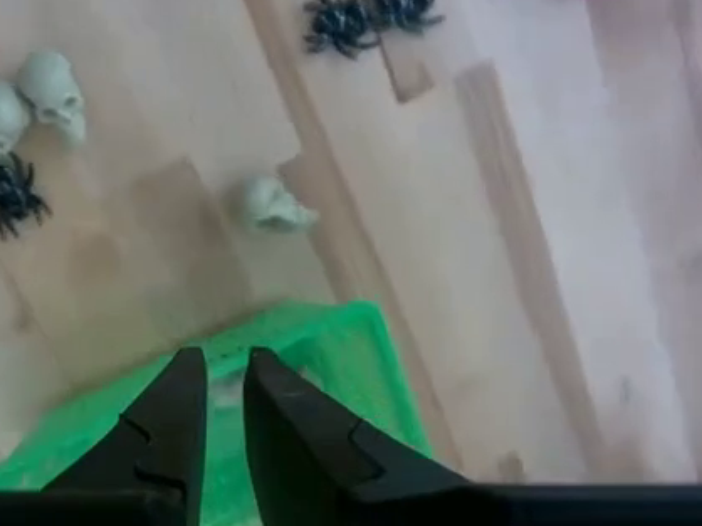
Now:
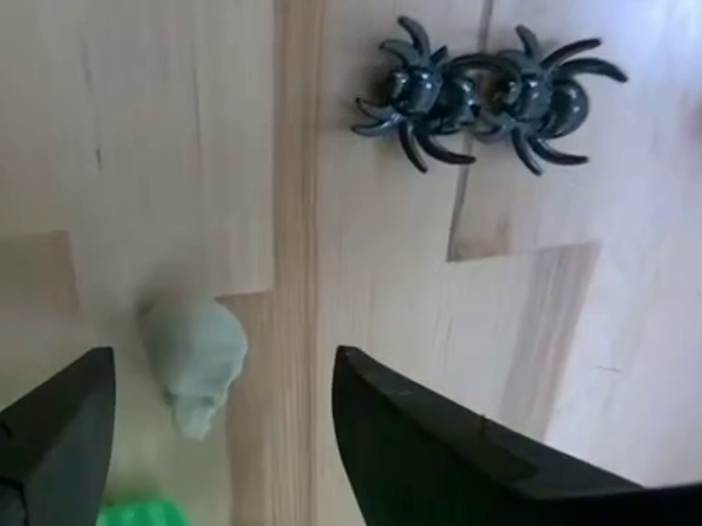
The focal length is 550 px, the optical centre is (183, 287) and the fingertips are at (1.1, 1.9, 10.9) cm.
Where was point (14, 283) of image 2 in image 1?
[171, 193]
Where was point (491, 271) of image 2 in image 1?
[430, 101]
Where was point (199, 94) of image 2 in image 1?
[227, 66]
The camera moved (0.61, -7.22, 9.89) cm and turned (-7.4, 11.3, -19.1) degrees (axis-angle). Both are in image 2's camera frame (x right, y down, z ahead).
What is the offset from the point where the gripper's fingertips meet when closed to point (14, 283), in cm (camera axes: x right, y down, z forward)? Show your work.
Match in image 1: (171, 193)
Lens distortion: small
Corrected for the turn = (171, 193) rotated by (7.4, -11.3, 19.1) degrees = (106, 99)
Disparity in y = 99 - 283 = -184 px
Pixels from centre = 99 - 287 = -188 px
Depth = (focal length × move down - pixels from centre × move ahead) / disparity = (550 × (-7.22) - (-188) × 9.89) / (-184) = (-3971 - (-1859.32)) / (-184) = -2111.68 / (-184) = 11.5 cm
Right of the camera = (x - centre x) × depth / focal length = (14 - 183) × 11.5 / 550 = -3.5 cm
Down from the camera = (y - centre y) × depth / focal length = (283 - 287) × 11.5 / 550 = -0.1 cm
Offset = (right, down, depth) - fingertips = (-3.5, -0.1, 11.5) - (1.1, 1.9, 10.9) = (-4.6, -2.0, 0.6) cm
Between the fingers? maybe
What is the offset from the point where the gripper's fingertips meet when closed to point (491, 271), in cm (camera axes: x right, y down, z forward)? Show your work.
Match in image 1: (430, 101)
Lens distortion: small
Corrected for the turn = (430, 101) rotated by (7.4, -11.3, 19.1) degrees = (374, 109)
Disparity in y = 109 - 271 = -162 px
Pixels from centre = 109 - 287 = -178 px
Depth = (focal length × move down - pixels from centre × move ahead) / disparity = (550 × (-7.22) - (-178) × 9.89) / (-162) = (-3971 - (-1760.42)) / (-162) = -2210.58 / (-162) = 13.6 cm
Right of the camera = (x - centre x) × depth / focal length = (491 - 183) × 13.6 / 550 = 7.6 cm
Down from the camera = (y - centre y) × depth / focal length = (271 - 287) × 13.6 / 550 = -0.4 cm
Offset = (right, down, depth) - fingertips = (7.6, -0.4, 13.6) - (1.1, 1.9, 10.9) = (6.5, -2.3, 2.7) cm
Between the fingers? no
